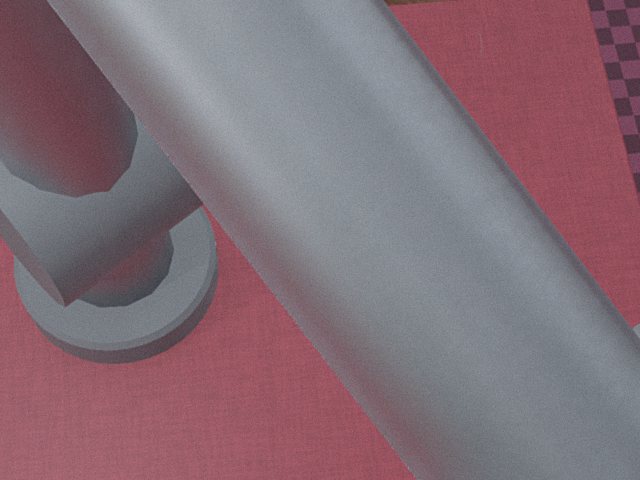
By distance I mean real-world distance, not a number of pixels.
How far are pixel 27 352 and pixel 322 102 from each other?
55.1 centimetres

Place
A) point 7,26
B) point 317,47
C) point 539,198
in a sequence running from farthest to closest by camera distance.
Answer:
point 539,198, point 7,26, point 317,47

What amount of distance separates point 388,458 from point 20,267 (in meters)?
0.29

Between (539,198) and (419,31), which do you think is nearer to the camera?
(539,198)

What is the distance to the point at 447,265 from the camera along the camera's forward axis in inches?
12.82

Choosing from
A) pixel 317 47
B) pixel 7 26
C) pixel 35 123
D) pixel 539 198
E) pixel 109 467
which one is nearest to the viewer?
pixel 317 47

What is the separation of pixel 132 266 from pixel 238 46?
17.61 inches

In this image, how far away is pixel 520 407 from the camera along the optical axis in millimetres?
328

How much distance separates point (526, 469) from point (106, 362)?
52.4 centimetres

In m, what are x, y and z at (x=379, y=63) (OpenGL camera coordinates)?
(0.017, 0.051, -0.332)

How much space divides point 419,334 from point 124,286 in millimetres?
471

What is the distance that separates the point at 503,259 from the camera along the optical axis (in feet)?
1.08

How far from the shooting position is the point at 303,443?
2.596ft

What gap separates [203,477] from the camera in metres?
0.78

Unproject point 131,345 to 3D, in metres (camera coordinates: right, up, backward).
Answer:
(-0.129, -0.072, -0.788)

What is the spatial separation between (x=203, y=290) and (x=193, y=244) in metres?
0.04

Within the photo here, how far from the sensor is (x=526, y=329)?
329 mm

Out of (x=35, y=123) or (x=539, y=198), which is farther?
(x=539, y=198)

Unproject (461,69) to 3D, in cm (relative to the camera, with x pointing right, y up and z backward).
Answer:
(11.4, 13.7, -92.9)

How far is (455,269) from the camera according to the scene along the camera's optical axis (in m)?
0.33

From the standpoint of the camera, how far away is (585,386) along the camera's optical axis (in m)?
0.33

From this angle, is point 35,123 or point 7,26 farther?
point 35,123

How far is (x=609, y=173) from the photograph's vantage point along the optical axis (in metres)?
0.89
